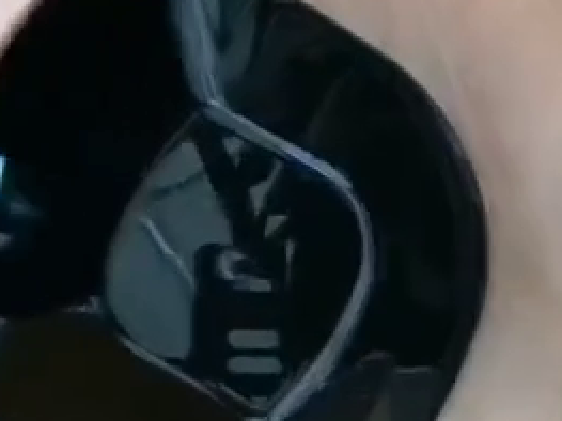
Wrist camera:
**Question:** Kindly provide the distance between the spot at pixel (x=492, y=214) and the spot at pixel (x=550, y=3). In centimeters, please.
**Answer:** 3.8

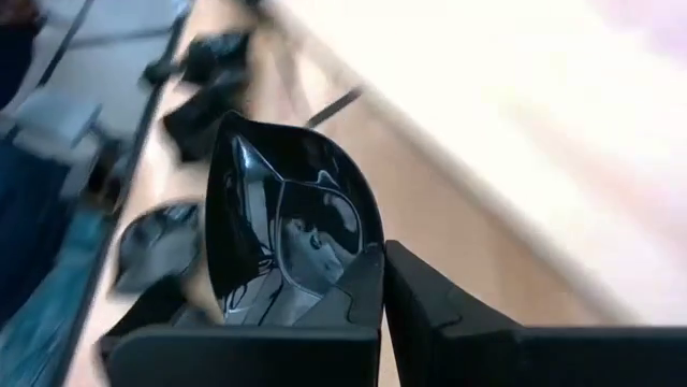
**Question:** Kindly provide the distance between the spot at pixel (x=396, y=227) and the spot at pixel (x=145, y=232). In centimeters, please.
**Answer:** 24.3

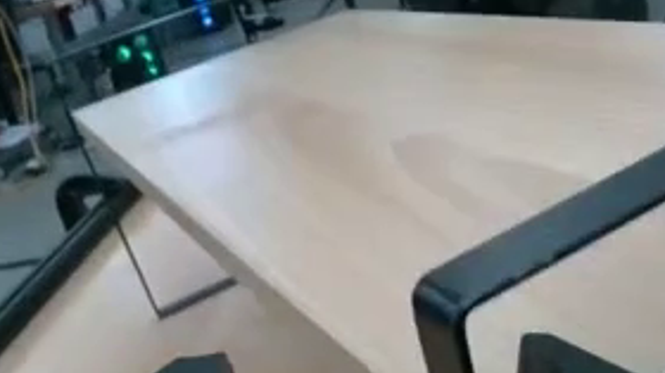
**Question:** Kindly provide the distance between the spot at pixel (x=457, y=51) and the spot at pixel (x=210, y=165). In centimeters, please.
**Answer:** 13.0

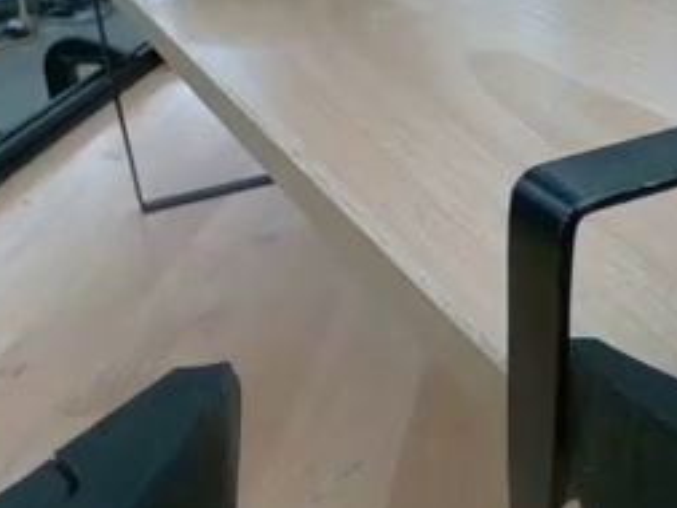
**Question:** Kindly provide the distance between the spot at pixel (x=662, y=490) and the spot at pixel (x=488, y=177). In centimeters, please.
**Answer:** 11.8

